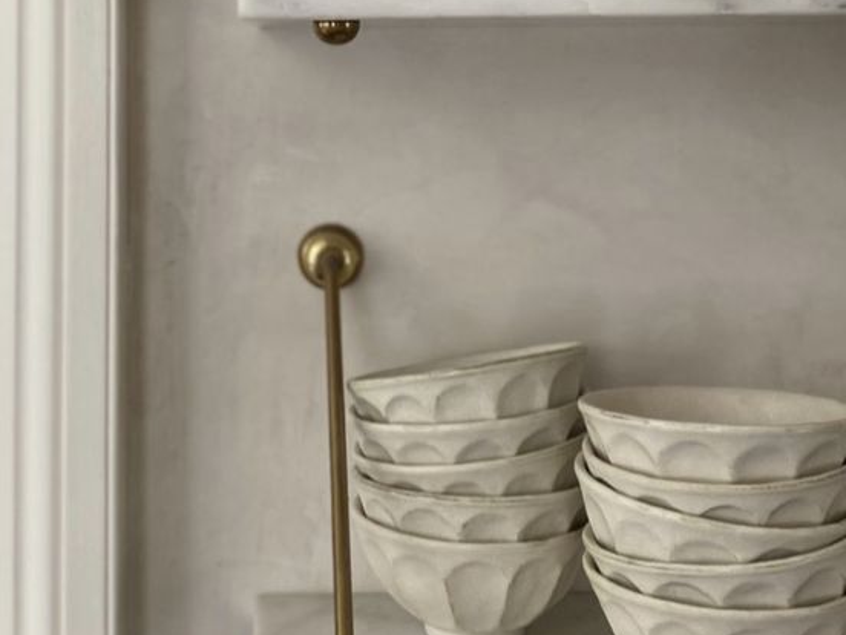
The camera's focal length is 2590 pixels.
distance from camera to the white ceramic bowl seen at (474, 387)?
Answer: Roughly 1.39 m.
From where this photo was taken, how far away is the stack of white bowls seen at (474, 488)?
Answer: Roughly 1.38 m.
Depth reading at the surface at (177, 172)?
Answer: Roughly 1.51 m.
